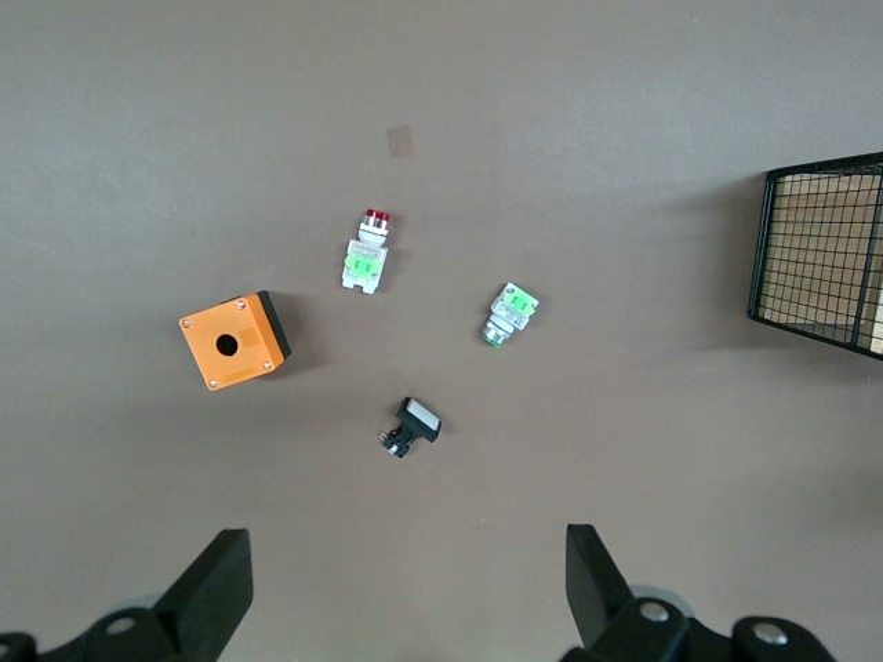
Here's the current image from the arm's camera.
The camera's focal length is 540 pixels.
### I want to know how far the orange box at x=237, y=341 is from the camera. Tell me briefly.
Roughly 20.4 inches from the viewpoint.

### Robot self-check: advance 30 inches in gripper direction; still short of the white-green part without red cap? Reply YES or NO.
NO

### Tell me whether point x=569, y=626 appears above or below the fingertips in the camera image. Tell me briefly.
In the camera image, point x=569, y=626 is below the fingertips.

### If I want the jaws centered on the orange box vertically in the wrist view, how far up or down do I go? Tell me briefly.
Around 1.1 inches up, I think.

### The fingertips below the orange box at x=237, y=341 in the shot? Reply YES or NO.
YES.

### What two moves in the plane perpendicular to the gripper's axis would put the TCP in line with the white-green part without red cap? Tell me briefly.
The move is 3.1 inches right and 2.2 inches up.

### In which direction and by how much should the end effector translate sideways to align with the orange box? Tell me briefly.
Best guess: 7.6 inches left.

